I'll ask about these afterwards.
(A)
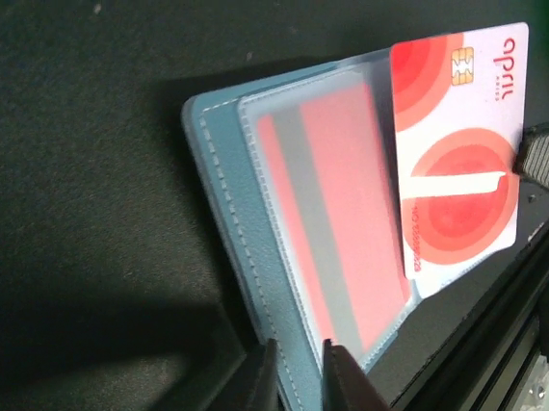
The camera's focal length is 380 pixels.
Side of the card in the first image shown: right.
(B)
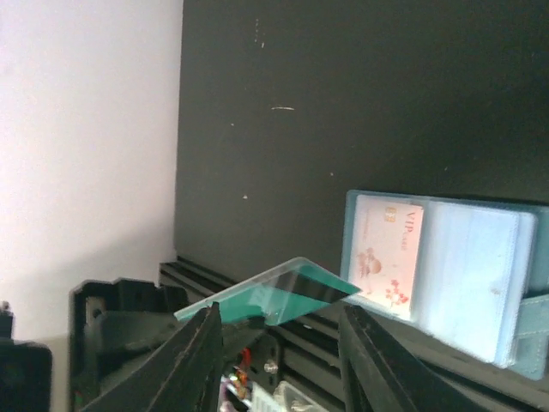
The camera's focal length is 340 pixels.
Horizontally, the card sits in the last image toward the right.
